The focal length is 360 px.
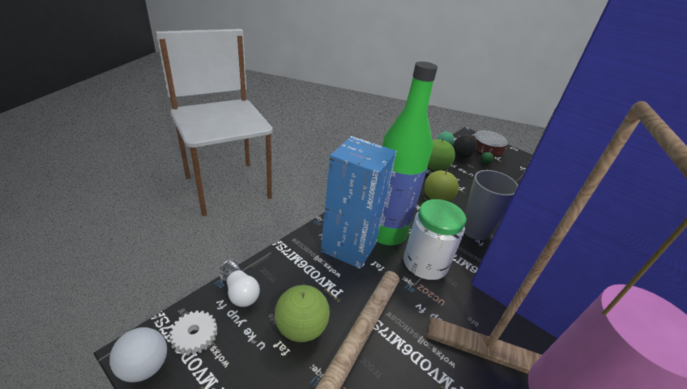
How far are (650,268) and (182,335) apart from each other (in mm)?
553

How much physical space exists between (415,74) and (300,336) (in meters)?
0.37

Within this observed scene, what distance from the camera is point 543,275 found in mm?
494

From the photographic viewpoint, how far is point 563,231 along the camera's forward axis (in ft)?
1.16

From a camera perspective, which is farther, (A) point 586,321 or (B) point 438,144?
(B) point 438,144

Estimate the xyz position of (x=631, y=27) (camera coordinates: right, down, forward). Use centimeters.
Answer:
(26.6, -15.4, 33.5)

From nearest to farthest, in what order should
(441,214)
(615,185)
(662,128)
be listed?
(662,128)
(615,185)
(441,214)

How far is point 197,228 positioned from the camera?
190.5 cm

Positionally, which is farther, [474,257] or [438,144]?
[438,144]

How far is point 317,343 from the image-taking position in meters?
0.48

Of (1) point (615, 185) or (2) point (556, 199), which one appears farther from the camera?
(2) point (556, 199)

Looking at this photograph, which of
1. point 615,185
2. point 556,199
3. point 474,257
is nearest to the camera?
point 615,185

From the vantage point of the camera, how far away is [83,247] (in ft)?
5.67

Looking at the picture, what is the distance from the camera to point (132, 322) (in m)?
1.46

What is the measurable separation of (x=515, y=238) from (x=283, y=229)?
5.176 ft

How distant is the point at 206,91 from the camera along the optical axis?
6.563 ft

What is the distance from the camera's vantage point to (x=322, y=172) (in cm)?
244.9

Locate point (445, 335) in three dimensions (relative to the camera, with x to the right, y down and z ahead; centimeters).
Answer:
(13.9, 19.0, 49.1)

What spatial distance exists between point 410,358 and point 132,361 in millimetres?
325

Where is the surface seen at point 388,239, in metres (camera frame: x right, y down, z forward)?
(0.078, 0.078, 0.627)

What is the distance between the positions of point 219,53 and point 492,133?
5.066 feet

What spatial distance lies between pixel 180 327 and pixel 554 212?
491 mm

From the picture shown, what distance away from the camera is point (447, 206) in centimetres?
55.4
